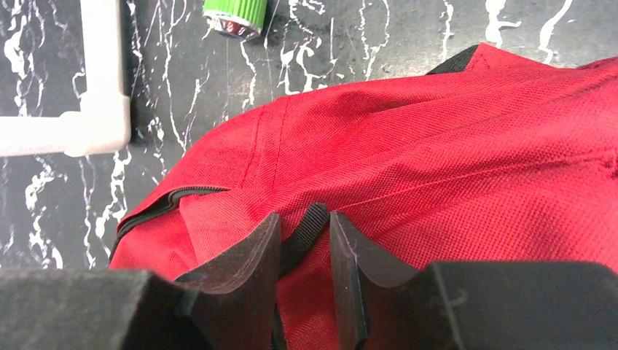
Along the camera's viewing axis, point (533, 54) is 17.1 cm out.
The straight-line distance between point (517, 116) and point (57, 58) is 37.6 cm.
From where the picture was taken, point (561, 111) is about 10.7 cm away.
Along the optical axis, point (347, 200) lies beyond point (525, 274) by 10.6 cm.
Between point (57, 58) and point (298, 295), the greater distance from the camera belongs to point (57, 58).
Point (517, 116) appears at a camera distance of 11.6 cm.
